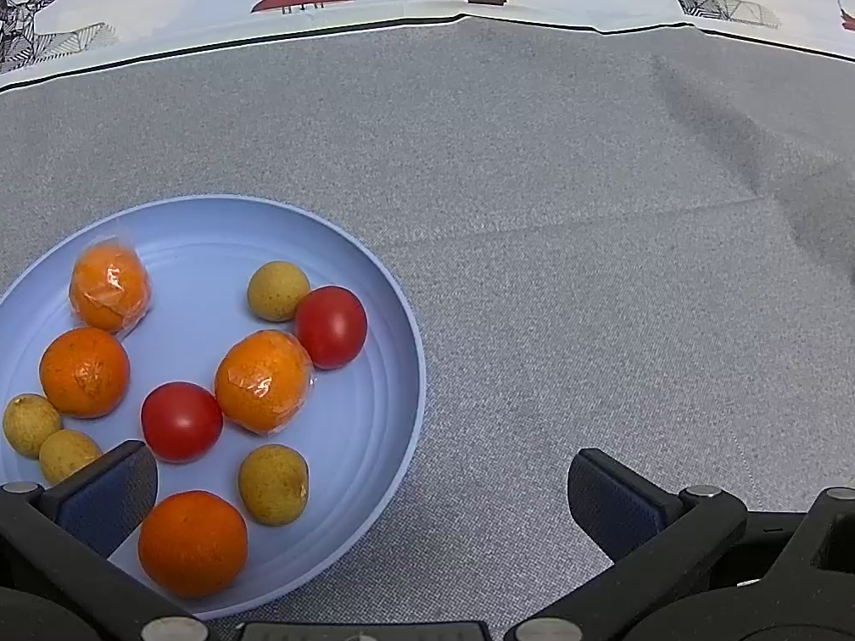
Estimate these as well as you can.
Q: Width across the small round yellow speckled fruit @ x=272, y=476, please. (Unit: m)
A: roughly 0.025 metres
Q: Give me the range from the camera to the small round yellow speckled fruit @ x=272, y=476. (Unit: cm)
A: The small round yellow speckled fruit @ x=272, y=476 sits about 21.9 centimetres away.
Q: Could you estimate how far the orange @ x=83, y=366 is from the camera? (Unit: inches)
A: That's 9.4 inches.
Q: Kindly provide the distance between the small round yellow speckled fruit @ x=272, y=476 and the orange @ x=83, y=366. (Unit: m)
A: Around 0.090 metres, point to point.
